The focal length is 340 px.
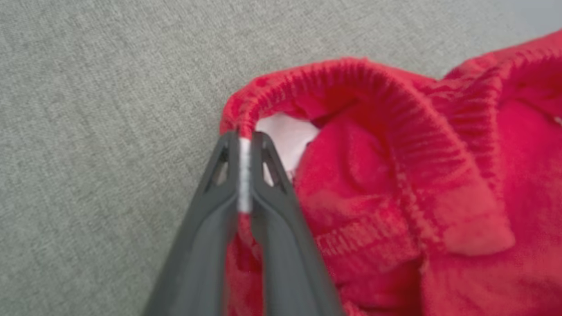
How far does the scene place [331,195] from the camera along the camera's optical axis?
0.10m

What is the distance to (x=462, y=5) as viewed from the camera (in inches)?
9.43

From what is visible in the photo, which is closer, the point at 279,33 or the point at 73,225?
the point at 73,225

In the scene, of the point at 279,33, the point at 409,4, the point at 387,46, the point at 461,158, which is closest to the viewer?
the point at 461,158

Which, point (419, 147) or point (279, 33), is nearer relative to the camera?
point (419, 147)

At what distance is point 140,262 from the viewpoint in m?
0.11

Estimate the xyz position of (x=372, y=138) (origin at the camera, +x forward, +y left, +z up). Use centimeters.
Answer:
(10.5, -2.7, 0.6)

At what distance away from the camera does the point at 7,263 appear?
0.321 feet

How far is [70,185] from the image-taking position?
0.358ft

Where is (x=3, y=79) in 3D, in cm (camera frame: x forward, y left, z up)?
(10.9, 10.0, 2.8)

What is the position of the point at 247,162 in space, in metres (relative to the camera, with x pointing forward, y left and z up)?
(0.085, 0.009, -0.001)

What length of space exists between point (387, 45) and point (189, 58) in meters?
0.11

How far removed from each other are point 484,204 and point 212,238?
6.0 cm

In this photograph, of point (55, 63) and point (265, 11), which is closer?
point (55, 63)

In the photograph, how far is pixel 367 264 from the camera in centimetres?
9.0

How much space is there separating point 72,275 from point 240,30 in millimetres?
117

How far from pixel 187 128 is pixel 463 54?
0.583 feet

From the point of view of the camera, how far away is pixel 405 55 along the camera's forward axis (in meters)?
0.19

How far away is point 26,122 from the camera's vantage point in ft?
0.36

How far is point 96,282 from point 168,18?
107 mm

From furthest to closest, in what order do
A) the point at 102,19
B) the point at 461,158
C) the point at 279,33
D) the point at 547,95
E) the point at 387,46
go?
the point at 387,46 > the point at 279,33 > the point at 102,19 > the point at 547,95 > the point at 461,158

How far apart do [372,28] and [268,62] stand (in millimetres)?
72

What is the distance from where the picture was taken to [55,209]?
106 mm
